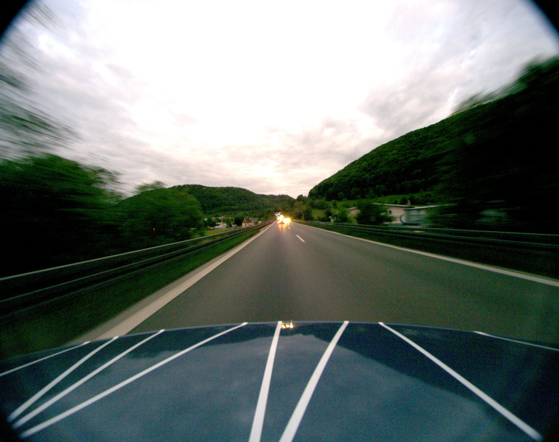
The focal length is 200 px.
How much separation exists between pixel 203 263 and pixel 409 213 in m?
42.9

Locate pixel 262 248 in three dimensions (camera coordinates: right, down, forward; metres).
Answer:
(-1.08, 1.52, 11.89)

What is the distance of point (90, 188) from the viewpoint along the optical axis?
1538cm

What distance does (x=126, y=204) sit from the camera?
19.6 meters

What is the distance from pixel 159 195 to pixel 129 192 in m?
3.10

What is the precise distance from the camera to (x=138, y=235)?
63.4ft

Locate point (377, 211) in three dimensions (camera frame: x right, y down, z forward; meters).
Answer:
(10.86, -1.27, 21.99)

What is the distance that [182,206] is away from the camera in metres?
20.9

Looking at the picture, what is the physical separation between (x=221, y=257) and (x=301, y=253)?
3.94 meters

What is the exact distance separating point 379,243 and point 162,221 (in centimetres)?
1999

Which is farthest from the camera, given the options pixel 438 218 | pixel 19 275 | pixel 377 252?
pixel 19 275

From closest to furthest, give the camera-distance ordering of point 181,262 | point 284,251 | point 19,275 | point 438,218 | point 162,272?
point 162,272 < point 181,262 < point 284,251 < point 438,218 < point 19,275

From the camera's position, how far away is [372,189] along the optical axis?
2263 centimetres

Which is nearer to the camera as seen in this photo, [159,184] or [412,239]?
[412,239]

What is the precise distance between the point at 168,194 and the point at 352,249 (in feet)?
62.3

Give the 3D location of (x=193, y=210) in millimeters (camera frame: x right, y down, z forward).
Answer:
(-9243, -1285, 20751)

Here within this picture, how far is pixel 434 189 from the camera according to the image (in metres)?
13.6

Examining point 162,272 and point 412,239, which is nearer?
point 162,272

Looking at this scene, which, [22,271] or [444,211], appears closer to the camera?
[444,211]

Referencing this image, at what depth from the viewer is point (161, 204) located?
1894 centimetres

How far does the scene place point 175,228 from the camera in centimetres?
1870

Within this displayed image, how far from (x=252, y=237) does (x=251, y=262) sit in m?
11.8

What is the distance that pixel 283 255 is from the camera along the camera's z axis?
9.31 meters
